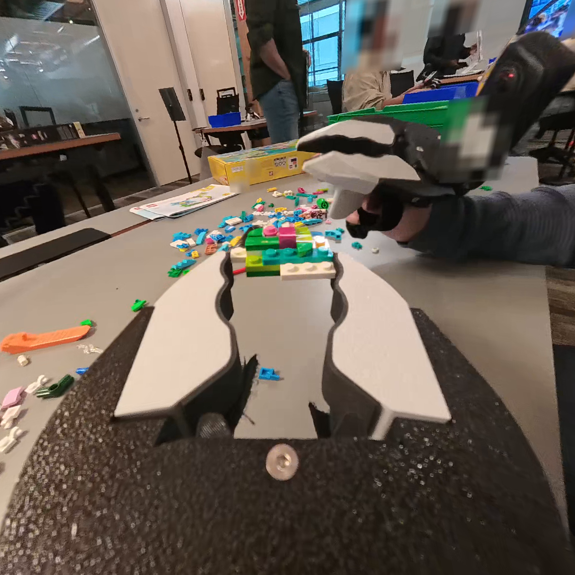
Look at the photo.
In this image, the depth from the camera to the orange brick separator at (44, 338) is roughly 25.2 cm.
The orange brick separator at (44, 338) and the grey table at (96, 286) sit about 9.4 cm from each other.
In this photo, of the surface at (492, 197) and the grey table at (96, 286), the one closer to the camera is the surface at (492, 197).
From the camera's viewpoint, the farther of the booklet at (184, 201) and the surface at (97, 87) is the surface at (97, 87).
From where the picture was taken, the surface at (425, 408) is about 6.5 cm away.
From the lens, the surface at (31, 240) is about 50.0 cm away.
